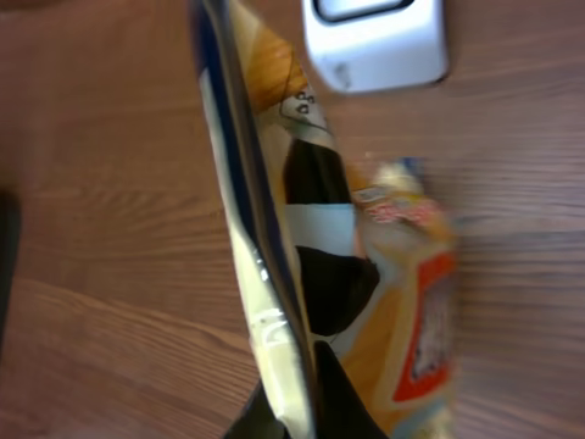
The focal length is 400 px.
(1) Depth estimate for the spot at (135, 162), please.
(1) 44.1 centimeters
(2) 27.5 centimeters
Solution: (1) 44.1 centimeters
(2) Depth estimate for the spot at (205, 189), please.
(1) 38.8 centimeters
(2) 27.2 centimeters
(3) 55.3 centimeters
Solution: (1) 38.8 centimeters
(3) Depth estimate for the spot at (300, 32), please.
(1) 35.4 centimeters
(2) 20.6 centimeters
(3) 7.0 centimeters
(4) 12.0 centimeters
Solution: (1) 35.4 centimeters
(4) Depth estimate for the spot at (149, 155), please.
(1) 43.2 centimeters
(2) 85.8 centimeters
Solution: (1) 43.2 centimeters
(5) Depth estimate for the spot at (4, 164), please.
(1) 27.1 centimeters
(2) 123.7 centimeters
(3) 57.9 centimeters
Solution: (3) 57.9 centimeters
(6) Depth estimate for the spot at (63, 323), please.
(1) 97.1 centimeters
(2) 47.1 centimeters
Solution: (2) 47.1 centimeters
